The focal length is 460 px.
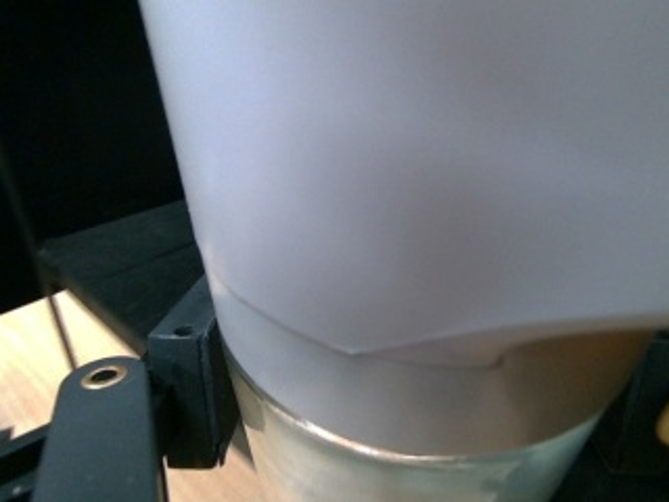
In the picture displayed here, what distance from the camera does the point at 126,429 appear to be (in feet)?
0.199

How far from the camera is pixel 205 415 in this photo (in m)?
0.078

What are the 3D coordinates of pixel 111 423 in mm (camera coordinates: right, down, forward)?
(-29, 23, 62)

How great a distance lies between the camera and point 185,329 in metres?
0.077

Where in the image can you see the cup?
[500,210]

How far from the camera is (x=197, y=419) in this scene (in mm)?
78

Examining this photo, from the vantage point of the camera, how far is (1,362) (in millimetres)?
418

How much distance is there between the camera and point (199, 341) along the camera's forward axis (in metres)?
0.074

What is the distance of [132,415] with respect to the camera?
6.3 centimetres

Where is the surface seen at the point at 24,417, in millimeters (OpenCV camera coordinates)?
(-242, 130, 366)

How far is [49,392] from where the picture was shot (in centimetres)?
38.8
